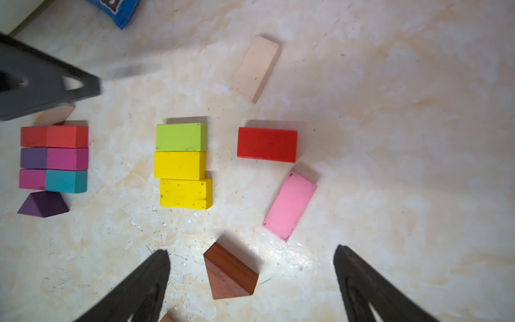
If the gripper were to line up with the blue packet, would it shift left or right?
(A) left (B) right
(A)

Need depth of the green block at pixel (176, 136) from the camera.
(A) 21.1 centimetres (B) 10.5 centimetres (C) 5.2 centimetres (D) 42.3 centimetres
(A)

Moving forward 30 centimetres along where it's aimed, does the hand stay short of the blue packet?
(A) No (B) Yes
(A)

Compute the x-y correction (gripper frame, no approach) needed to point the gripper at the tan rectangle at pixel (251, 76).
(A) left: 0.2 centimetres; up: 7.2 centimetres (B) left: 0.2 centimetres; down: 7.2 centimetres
(A)

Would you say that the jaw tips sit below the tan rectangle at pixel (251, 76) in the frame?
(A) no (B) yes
(B)

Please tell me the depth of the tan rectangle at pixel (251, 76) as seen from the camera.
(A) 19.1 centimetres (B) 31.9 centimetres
(A)

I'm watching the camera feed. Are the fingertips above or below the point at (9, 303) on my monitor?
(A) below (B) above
(B)

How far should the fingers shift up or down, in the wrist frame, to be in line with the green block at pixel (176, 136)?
up: 1.1 centimetres

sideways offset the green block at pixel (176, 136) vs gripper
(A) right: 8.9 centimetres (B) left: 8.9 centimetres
(B)

